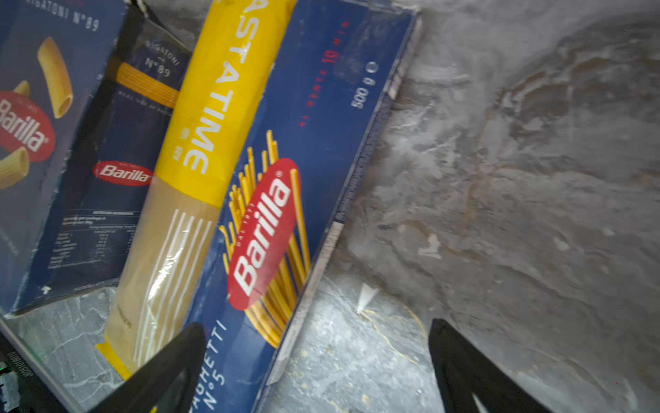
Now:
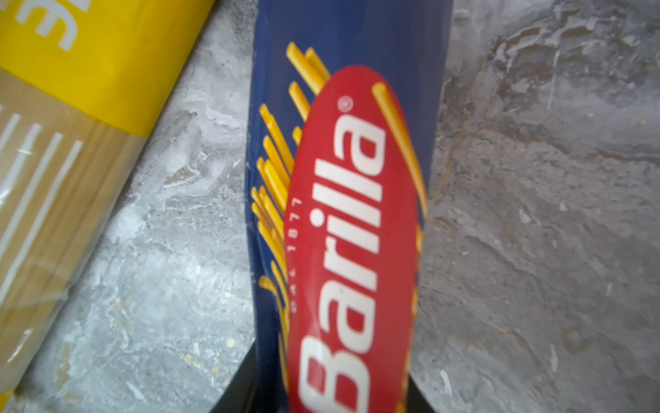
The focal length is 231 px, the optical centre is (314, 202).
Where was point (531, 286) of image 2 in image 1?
[583, 314]
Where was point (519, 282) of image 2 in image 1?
[567, 309]
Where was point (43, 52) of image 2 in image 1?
[193, 177]
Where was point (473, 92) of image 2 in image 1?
[485, 139]
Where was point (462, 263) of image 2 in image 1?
[498, 290]
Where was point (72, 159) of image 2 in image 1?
[207, 232]
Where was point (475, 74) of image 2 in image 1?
[484, 123]
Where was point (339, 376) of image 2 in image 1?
moved
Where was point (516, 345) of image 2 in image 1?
[576, 375]
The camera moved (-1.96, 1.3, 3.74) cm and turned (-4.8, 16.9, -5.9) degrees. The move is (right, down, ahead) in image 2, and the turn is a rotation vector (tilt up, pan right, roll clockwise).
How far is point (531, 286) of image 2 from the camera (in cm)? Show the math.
Same point in image 1: (583, 314)
Lens distortion: small, but non-square pixels can throw off triangulation
Estimated depth ≈ 11.4 cm
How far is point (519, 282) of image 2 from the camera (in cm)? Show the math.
Same point in image 1: (567, 309)
Lens distortion: small
With the camera's turn undone = (567, 309) rotated by (4.8, -16.9, 5.9) degrees = (438, 283)
Disparity in x = 438 - 519 = -81 px
Pixels from centre = 438 - 314 = 124 px
Depth = (focal length · move right - pixels from centre · move ahead) / disparity = (231 · (-1.96) - 124 · 3.74) / (-81) = (-452.76 - 463.76) / (-81) = -916.52 / (-81) = 11.3 cm
